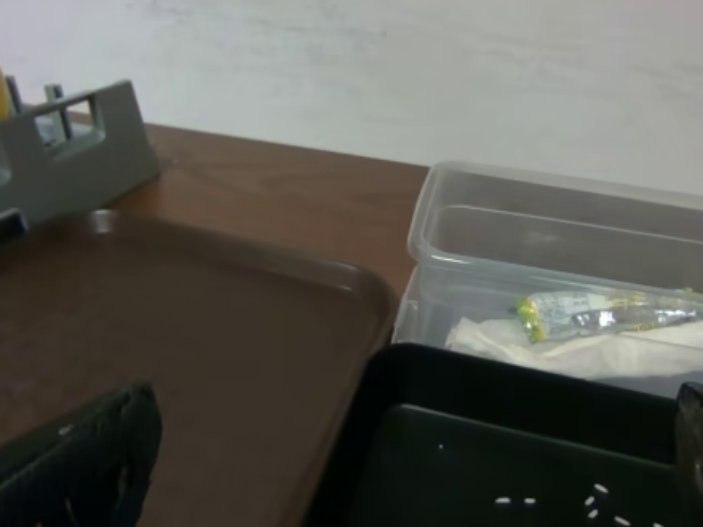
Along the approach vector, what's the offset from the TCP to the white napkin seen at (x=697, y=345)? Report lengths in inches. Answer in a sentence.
Along where the gripper points, the separation between its tips and the white napkin seen at (x=697, y=345) is 8.1 inches.
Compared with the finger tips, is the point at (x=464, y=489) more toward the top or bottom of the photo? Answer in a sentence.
The point at (x=464, y=489) is closer to the bottom edge than the finger tips.
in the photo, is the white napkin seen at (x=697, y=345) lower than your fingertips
No.
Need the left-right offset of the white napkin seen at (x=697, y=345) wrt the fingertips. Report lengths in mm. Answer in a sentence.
Lining my fingers up with the white napkin seen at (x=697, y=345) takes a sideways move of 188 millimetres right.
